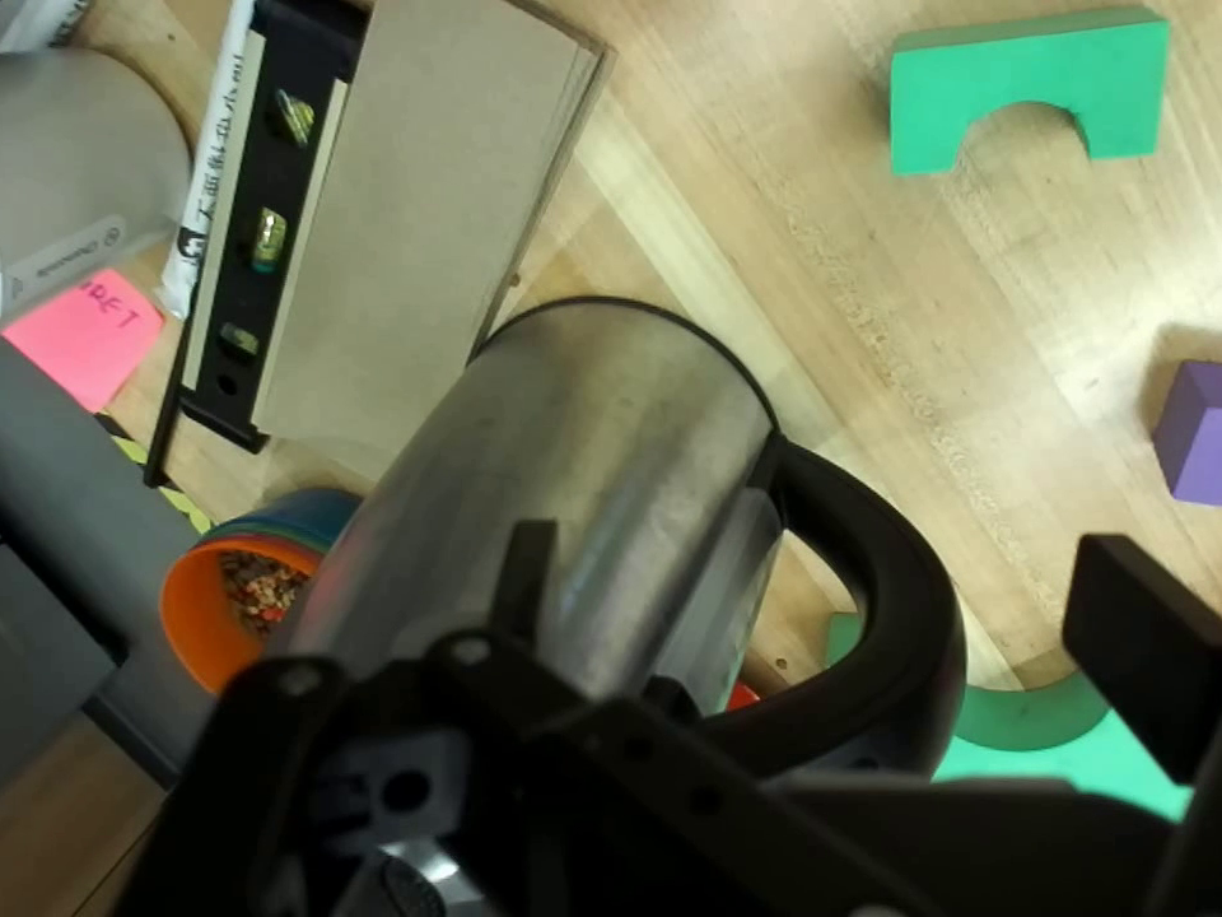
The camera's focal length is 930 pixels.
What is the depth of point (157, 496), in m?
2.052
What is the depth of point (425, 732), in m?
0.108
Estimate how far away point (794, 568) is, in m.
0.434
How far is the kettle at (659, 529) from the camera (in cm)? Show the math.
Physical size ≈ 18.7 cm
Edges: (392, 464), (956, 602)
Apparent size = sqrt((956 - 392)^2 + (602 - 464)^2) = 581 px
Distance = focal length * physical size / apparent size = 930 * 18.7 / 581 = 29.9 cm
